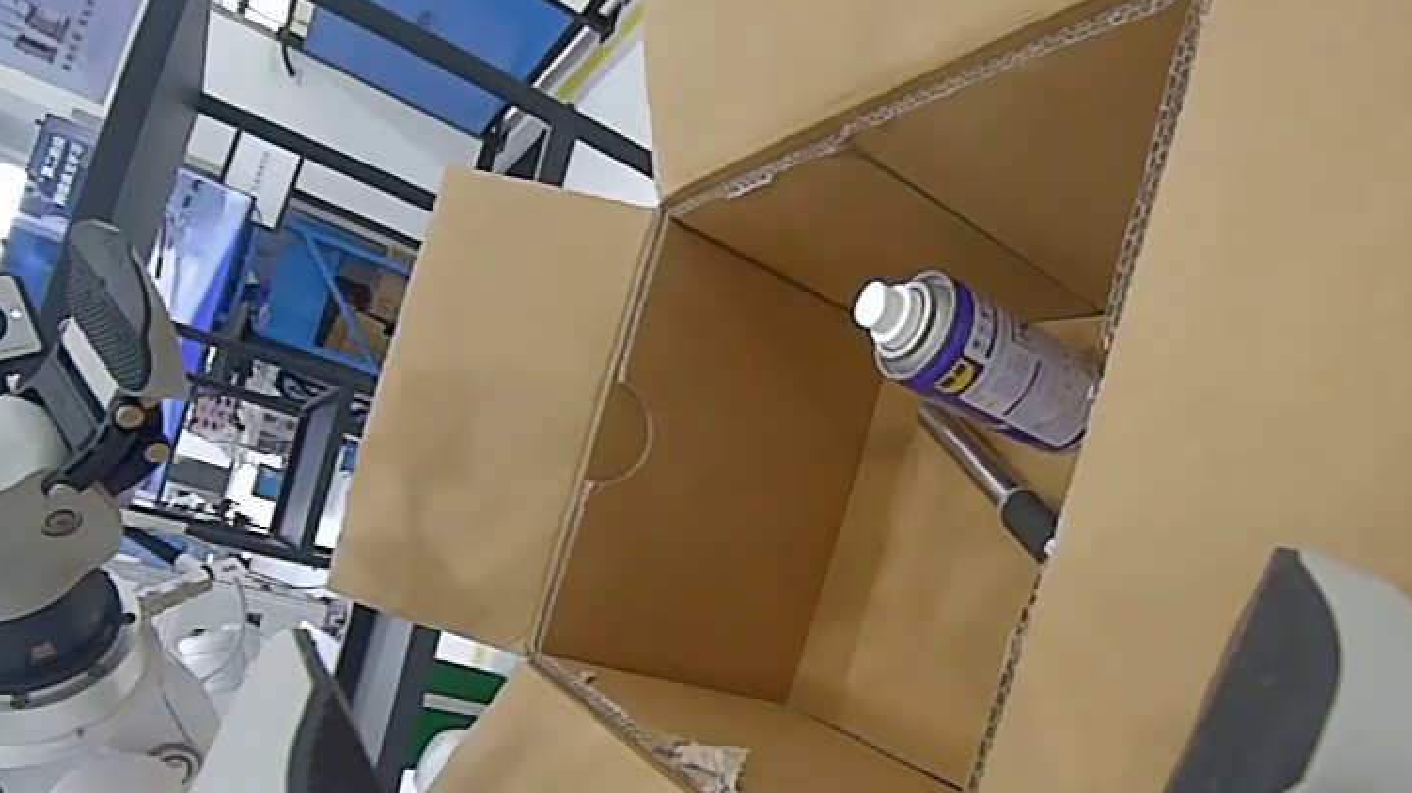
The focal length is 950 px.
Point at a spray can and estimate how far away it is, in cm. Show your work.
Pixel: (941, 335)
Endpoints: (949, 406), (999, 306)
Apparent size = √((999 − 949)² + (406 − 306)²) = 112 px
Physical size ≈ 4.2 cm
Distance from the camera = focal length × physical size / apparent size = 950 × 4.2 / 112 = 35.6 cm
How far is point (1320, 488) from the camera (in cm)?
15.6
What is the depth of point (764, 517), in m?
0.521
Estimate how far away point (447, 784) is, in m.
0.411
